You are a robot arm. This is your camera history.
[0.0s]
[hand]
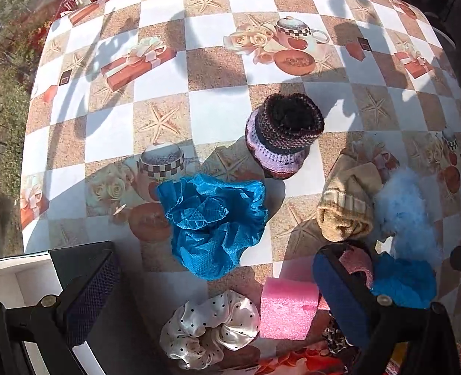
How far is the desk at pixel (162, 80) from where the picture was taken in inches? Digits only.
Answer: 9.4
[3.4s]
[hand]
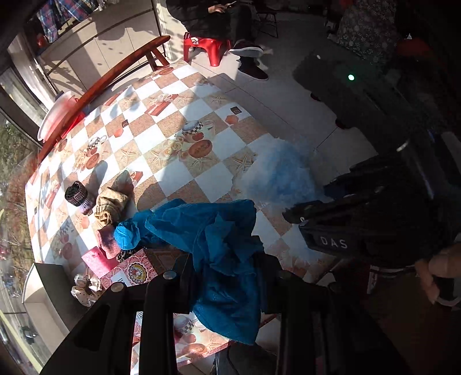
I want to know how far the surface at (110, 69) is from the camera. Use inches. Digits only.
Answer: 41.6
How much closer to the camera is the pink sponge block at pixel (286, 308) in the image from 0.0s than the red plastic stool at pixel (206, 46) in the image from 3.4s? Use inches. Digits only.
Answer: 36.3
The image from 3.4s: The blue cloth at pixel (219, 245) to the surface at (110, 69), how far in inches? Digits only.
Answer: 74.8
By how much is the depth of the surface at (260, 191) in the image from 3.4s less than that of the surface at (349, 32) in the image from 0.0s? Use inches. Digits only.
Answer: 3.8
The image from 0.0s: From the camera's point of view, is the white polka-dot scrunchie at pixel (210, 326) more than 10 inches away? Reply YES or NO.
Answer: NO
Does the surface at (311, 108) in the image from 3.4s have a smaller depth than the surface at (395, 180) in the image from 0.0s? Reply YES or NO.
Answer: NO
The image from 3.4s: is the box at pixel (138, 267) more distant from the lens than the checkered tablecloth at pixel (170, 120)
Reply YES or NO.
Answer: NO
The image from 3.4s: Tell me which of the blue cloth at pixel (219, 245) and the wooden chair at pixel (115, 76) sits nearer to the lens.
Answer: blue cloth
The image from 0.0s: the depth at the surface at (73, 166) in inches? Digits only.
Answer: 9.0
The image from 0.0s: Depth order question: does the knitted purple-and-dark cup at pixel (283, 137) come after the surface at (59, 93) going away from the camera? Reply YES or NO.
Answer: NO
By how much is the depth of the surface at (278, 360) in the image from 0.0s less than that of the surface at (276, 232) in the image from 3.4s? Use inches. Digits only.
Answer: 4.9
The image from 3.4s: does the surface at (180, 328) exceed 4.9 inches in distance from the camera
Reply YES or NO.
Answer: YES
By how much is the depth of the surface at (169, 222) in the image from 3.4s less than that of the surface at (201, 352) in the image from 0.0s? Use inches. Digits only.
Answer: 2.6
